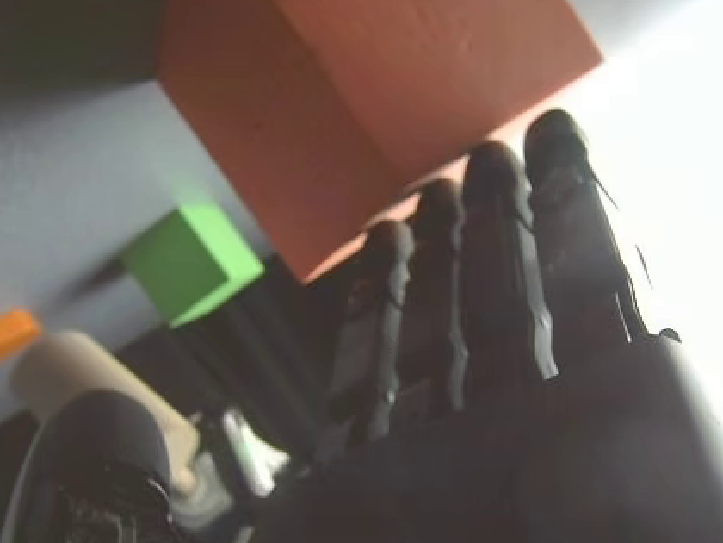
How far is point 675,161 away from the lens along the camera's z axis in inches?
21.07

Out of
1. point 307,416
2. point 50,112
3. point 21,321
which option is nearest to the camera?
point 50,112

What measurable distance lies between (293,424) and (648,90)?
0.649 m

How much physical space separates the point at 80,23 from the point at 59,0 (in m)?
0.014

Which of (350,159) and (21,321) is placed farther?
(21,321)

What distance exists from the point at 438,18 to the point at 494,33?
20mm

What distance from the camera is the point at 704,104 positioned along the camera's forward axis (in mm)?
502

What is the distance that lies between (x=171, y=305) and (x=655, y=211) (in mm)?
465

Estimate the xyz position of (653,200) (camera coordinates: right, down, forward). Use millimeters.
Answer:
(292, -71, 560)

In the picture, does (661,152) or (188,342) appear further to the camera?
(188,342)

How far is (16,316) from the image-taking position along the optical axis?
1.308ft

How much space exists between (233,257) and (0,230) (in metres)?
0.177

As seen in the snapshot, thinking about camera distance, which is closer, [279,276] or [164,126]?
[164,126]

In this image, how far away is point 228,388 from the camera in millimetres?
880

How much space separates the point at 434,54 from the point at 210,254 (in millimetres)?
278

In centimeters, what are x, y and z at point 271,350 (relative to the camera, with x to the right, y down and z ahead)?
(-14.4, 12.7, 90.6)

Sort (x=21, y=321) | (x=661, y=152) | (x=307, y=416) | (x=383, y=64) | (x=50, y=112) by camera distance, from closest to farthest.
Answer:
(x=383, y=64)
(x=50, y=112)
(x=21, y=321)
(x=661, y=152)
(x=307, y=416)

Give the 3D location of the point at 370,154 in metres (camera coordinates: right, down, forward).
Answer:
(0.003, -0.033, 0.165)

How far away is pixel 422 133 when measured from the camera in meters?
0.168

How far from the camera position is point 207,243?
1.369ft

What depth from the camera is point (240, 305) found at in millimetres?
919

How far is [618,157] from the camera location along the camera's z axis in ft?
1.845

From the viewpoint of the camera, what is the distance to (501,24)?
0.188 meters
